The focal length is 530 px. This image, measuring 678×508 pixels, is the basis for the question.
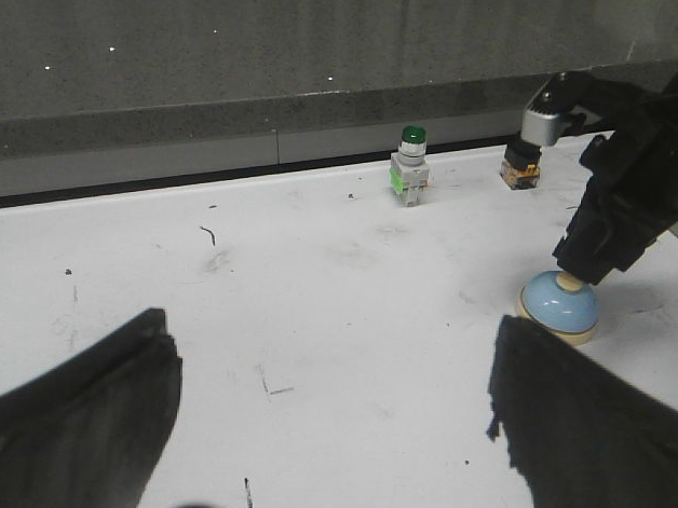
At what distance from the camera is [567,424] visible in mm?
86

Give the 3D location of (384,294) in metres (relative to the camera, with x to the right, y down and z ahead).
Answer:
(0.040, 0.036, 0.466)

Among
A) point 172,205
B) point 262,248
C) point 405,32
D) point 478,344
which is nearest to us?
point 478,344

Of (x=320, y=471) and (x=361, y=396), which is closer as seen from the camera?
(x=320, y=471)

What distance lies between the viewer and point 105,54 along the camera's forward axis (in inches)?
23.31

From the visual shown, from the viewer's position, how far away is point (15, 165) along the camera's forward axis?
0.517m

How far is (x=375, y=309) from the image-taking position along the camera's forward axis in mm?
453

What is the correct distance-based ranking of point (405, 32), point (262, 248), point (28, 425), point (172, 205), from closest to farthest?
point (28, 425) < point (262, 248) < point (172, 205) < point (405, 32)

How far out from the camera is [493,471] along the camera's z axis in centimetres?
35.3

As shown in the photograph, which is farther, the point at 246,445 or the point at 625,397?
the point at 246,445

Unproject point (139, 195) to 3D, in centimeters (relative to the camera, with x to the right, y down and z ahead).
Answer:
(-21.0, -6.2, 55.9)

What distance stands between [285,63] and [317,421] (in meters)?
0.400

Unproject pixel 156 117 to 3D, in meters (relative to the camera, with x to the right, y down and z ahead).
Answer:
(-0.178, -0.134, 0.514)

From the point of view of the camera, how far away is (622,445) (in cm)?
7.4

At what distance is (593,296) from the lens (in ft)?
1.415

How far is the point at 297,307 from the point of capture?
1.482ft

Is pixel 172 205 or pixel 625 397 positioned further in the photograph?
pixel 172 205

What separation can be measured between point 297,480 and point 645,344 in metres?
0.296

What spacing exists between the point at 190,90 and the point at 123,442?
0.504 meters

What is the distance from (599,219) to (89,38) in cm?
59.1

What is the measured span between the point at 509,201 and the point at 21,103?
0.499 meters

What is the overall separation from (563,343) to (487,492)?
289 mm

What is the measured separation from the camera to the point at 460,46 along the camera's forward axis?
64.3 cm
